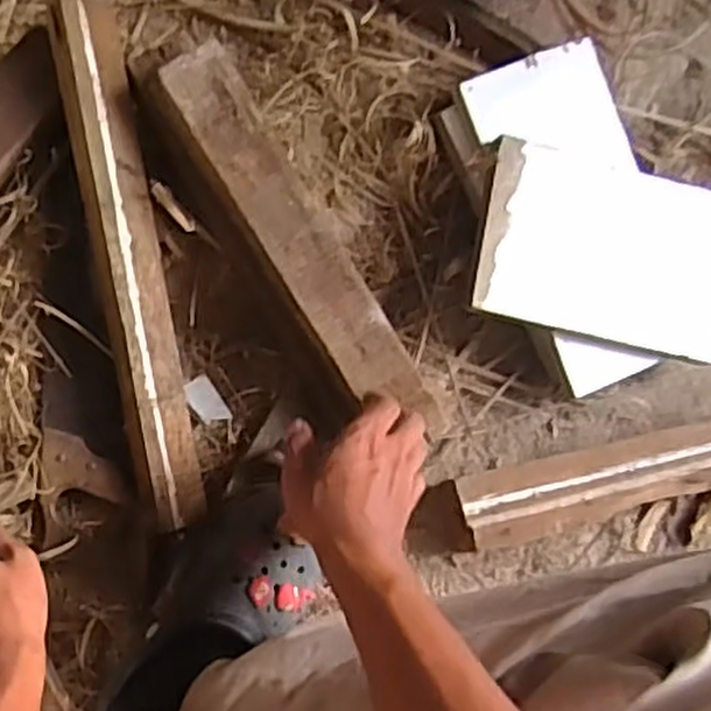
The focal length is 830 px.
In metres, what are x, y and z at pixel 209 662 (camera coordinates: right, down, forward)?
(-0.110, 0.231, 0.594)

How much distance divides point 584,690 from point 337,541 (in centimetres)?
15.3

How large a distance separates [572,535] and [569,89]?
0.39 meters

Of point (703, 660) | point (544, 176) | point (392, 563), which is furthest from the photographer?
point (544, 176)

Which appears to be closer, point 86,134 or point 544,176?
point 86,134

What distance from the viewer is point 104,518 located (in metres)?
0.66

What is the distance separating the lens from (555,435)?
2.669 ft

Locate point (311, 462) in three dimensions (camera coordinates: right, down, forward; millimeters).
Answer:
(-33, 74, 570)

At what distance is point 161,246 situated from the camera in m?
0.70

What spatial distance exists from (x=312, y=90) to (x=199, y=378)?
27.1 cm

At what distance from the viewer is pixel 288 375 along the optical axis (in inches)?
29.04

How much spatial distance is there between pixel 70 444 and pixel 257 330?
0.19 m

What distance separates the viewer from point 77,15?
2.155 feet

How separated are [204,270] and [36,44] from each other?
9.08 inches

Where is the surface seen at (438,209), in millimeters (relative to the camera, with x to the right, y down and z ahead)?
(63, -126, 798)

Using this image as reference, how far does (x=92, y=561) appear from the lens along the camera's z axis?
656mm

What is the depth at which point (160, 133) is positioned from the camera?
2.300 feet

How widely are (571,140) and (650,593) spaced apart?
1.401 ft

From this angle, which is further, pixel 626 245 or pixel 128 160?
pixel 626 245

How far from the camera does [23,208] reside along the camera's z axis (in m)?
0.67

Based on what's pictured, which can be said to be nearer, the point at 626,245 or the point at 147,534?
the point at 147,534

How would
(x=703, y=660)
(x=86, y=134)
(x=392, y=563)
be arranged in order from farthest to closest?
(x=86, y=134)
(x=392, y=563)
(x=703, y=660)

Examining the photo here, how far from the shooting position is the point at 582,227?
2.601ft
